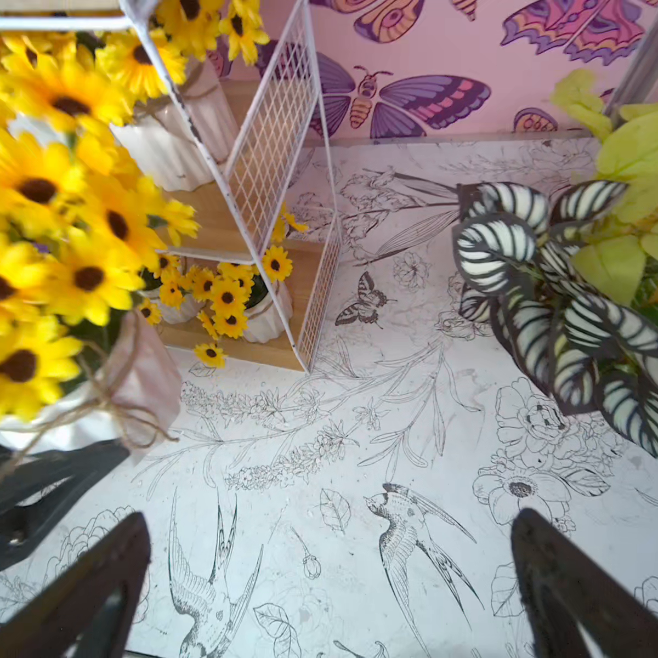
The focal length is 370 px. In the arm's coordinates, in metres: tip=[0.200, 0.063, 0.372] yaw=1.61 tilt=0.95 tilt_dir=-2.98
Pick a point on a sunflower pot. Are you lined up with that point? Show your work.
Sunflower pot: at (143, 378)
Going straight down, the gripper lands at: (386, 527)
Offset right in the picture: about -0.117 m
Offset up in the picture: about 0.068 m
Picture right, in the arm's axes = (cos(yaw), sin(yaw)) = (cos(1.61), sin(1.61)) = (-0.039, 0.999)
Picture up, in the arm's axes = (-sin(yaw), cos(yaw)) = (-0.999, -0.039)
Move = offset right * picture right + offset up * picture up = -0.117 * (-0.039, 0.999) + 0.068 * (-0.999, -0.039) = (-0.063, -0.120) m
Target = tip + move = (0.200, 0.063) + (-0.063, -0.120) = (0.137, -0.057) m
Length of the move = sqrt((-0.063)^2 + (-0.120)^2) = 0.136 m
Lined up (within 0.02 m)? 0.136 >= 0.02, so no
